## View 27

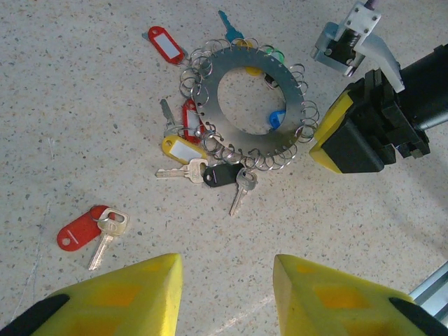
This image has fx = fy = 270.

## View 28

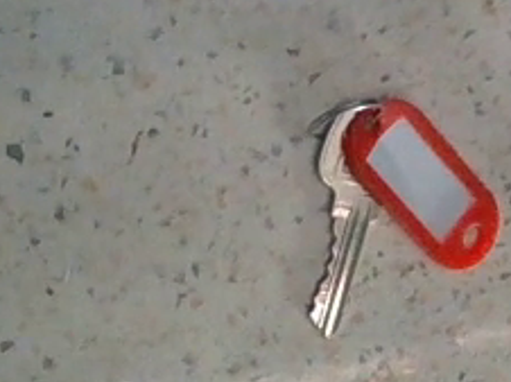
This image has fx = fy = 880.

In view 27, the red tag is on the left.
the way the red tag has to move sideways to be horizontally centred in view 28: left.
